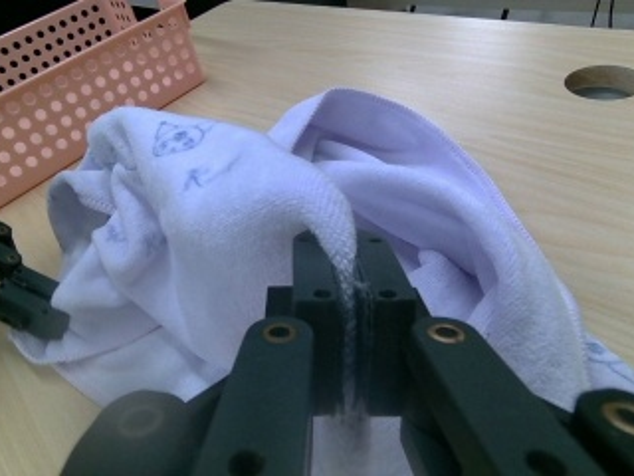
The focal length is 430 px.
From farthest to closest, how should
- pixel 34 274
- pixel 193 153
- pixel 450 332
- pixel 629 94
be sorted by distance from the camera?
1. pixel 629 94
2. pixel 34 274
3. pixel 193 153
4. pixel 450 332

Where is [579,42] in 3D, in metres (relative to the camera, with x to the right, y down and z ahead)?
(0.216, -0.161, 0.362)

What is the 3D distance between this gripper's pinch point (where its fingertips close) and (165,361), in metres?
0.137

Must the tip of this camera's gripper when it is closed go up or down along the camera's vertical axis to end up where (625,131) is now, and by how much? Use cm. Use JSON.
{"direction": "up", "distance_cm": 7.3}

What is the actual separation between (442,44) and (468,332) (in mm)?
403

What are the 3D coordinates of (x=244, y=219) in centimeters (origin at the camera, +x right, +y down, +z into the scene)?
(-1.9, -0.5, 11.4)

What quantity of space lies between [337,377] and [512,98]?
0.313 m

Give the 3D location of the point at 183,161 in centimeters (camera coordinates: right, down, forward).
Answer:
(-4.8, -2.8, 15.4)

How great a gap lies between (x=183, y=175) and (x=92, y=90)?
311 millimetres

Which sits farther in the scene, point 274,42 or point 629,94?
point 274,42

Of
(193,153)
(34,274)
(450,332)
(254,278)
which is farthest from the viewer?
(34,274)

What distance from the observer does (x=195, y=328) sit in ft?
0.527

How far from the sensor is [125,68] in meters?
0.400

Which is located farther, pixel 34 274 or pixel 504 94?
pixel 504 94

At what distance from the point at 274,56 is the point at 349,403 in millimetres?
454

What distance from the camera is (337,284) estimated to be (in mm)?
89

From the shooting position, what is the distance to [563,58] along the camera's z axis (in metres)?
0.351

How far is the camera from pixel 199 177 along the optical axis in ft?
0.457

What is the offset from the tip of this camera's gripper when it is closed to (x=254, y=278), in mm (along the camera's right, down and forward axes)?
(-22, 6, 14)

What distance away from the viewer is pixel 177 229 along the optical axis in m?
0.134

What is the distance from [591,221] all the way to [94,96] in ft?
1.324

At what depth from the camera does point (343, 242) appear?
9.7 cm

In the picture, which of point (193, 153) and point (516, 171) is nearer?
point (193, 153)

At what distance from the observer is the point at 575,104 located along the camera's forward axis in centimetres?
30.8

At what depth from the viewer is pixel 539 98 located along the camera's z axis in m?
0.320

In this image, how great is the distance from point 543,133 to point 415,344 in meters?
0.275

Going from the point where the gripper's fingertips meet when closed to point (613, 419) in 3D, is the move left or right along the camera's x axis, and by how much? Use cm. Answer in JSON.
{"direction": "right", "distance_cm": 3.2}
